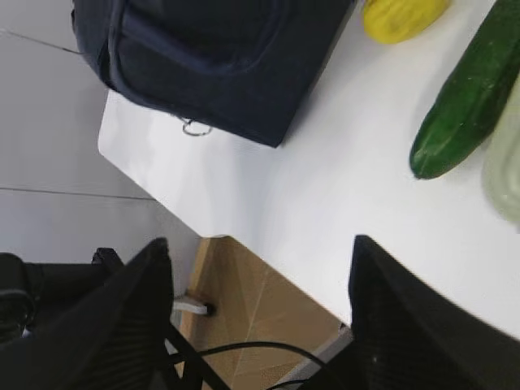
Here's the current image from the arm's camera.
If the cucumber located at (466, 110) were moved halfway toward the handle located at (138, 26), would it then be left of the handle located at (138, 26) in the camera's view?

no

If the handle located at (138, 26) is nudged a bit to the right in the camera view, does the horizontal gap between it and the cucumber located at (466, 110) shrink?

yes

